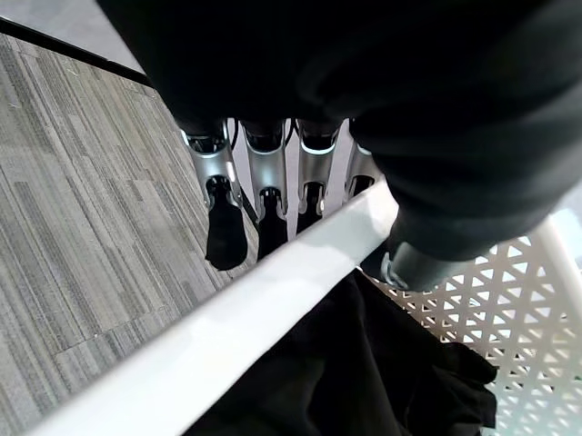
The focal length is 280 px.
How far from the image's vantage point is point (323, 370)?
13.6 centimetres

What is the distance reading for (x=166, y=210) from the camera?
101.2cm

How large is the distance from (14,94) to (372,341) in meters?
1.12

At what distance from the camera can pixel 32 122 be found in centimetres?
78.9

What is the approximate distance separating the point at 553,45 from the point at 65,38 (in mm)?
1378

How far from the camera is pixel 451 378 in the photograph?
185 millimetres

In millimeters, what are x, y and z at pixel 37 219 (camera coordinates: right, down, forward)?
(-639, -38, 698)

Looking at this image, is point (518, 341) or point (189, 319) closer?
point (189, 319)

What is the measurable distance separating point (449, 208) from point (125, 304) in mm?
883

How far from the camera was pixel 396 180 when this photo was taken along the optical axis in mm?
71

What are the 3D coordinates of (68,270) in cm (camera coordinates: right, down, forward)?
(-56.2, 8.8, 70.0)

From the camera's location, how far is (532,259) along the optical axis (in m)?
0.16

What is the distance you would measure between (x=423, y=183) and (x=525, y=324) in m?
0.17

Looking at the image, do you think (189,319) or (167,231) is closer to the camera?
(189,319)

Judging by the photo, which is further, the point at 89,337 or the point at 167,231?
the point at 167,231

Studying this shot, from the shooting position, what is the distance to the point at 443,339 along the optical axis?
20.9 centimetres

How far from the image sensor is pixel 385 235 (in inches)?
4.83

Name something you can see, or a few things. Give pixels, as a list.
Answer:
- black cloth [346, 372]
